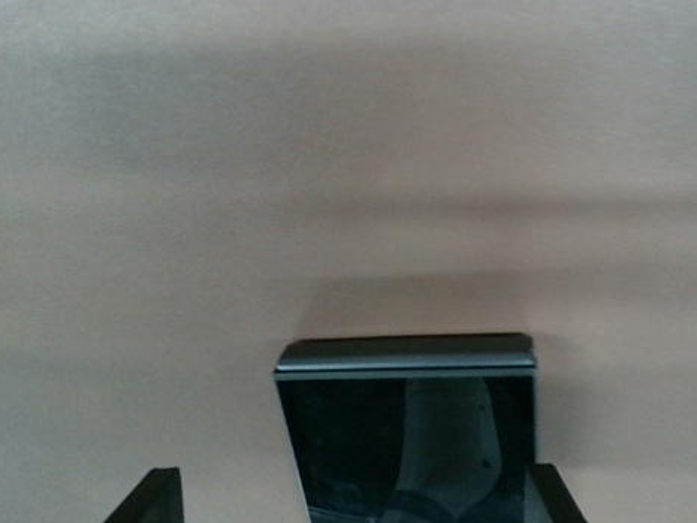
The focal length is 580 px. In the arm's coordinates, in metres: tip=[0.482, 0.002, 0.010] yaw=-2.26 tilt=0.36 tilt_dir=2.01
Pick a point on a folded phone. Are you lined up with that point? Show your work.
Folded phone: pixel (412, 468)
Going straight down, the gripper lands at: (361, 463)
Offset right in the image ≈ 0.016 m
Offset up in the image ≈ 0.000 m
Image right, in the arm's axes = (cos(yaw), sin(yaw)) = (cos(-2.26), sin(-2.26)) = (-0.636, -0.772)
Image up, in the arm's axes = (-sin(yaw), cos(yaw)) = (0.772, -0.636)
Move = offset right × image right + offset up × image up = 0.016 × (-0.636, -0.772) + 0.000 × (0.772, -0.636) = (-0.010, -0.012) m
Goal = tip + move = (0.482, 0.002) + (-0.010, -0.012) = (0.472, -0.010) m
Distance to move = √((-0.010)² + (-0.012)²) = 0.016 m
Lined up (within 0.02 m)? 0.016 < 0.02, so yes
